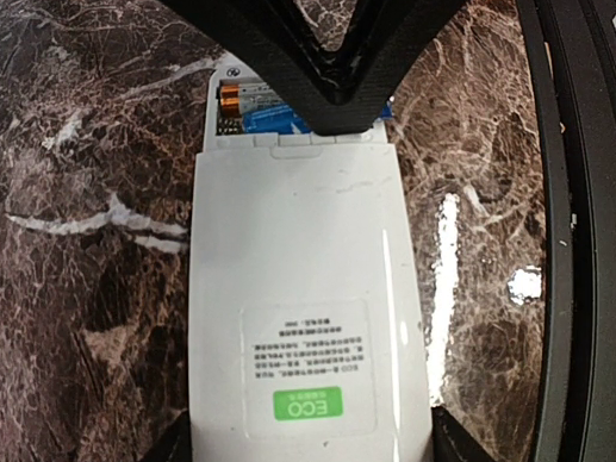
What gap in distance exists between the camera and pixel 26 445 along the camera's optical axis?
94 millimetres

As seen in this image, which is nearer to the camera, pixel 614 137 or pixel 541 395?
pixel 541 395

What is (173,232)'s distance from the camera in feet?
0.382

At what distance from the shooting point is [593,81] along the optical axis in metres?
0.135

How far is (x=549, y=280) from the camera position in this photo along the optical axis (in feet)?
0.361

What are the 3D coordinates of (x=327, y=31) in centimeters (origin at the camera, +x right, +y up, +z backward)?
(0.7, 7.5, -14.1)

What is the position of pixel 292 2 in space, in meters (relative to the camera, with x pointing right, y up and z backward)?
(-0.004, 0.054, -0.086)

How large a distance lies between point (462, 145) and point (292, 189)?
0.062 meters

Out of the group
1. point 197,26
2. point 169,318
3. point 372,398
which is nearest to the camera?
point 197,26

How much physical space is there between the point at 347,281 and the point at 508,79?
0.342 ft

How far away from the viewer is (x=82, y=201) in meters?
0.120

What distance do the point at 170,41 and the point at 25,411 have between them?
5.60 inches

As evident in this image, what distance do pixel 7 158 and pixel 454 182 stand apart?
16.2 centimetres

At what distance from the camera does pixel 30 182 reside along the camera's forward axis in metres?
0.123

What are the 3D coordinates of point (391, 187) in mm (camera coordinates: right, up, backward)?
(21, 11, -102)

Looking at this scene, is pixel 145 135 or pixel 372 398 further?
pixel 145 135

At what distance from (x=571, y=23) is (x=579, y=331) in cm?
14.0

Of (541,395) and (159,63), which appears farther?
(159,63)

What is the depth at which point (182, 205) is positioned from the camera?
11.9 cm

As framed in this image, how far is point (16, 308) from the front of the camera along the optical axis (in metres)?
0.108

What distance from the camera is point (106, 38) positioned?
144 millimetres

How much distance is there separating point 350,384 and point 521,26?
15.9 cm

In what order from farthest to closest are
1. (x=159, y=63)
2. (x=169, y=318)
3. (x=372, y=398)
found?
1. (x=159, y=63)
2. (x=169, y=318)
3. (x=372, y=398)
